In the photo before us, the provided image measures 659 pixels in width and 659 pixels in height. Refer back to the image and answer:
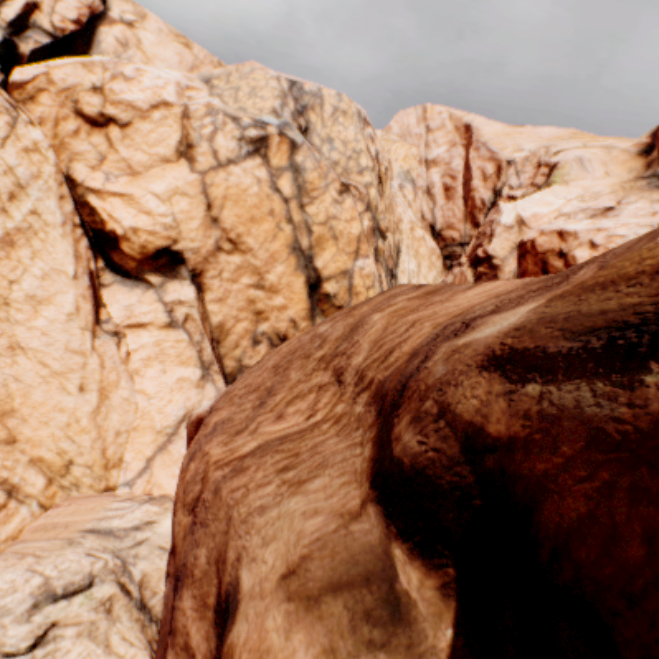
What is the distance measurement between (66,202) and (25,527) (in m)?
12.9

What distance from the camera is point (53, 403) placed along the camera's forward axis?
65.8 feet

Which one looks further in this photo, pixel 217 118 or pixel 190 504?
pixel 217 118

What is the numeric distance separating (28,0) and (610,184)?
33.3 m

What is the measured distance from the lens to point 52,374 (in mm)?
20361

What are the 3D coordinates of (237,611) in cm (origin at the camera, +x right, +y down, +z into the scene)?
(-74, 231, 431)

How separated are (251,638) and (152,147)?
25.9m

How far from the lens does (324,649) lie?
3.39m

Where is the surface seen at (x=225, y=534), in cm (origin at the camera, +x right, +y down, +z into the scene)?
(-99, 201, 522)

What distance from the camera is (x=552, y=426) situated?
2631 millimetres

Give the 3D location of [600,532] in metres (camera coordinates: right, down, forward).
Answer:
(1.18, 0.89, 2.15)

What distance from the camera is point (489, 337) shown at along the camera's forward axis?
3770 millimetres

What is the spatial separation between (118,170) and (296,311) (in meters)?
10.7

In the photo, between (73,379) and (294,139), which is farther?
(294,139)

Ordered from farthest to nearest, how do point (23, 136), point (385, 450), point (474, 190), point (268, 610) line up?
point (474, 190), point (23, 136), point (385, 450), point (268, 610)

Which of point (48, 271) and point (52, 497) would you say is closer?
point (52, 497)

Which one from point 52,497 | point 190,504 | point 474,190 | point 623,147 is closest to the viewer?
point 190,504

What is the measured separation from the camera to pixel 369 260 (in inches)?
1258

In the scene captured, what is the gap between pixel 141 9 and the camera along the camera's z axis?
100 ft

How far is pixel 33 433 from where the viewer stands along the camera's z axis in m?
19.3

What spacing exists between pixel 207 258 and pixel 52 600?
16.1 meters

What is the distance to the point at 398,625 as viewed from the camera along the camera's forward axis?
135 inches

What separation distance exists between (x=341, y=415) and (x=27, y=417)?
56.6 ft
